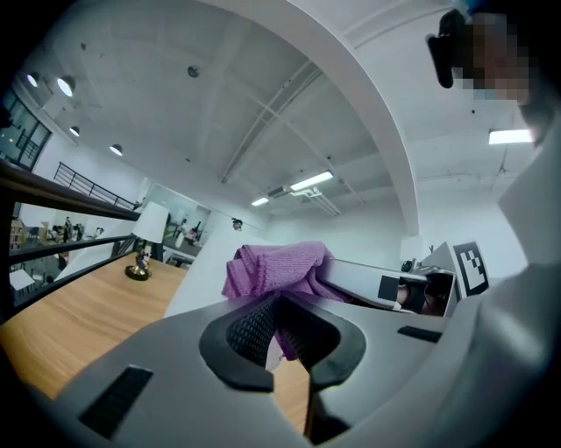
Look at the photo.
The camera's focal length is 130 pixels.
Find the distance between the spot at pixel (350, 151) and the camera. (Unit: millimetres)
2344 millimetres
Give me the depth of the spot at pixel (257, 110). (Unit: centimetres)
219.9 centimetres
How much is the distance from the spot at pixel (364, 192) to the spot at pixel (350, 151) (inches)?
49.2 inches
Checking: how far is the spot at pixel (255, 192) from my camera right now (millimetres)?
5752 millimetres
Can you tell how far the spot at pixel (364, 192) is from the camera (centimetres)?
307.4 centimetres
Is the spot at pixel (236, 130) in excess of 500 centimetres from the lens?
no
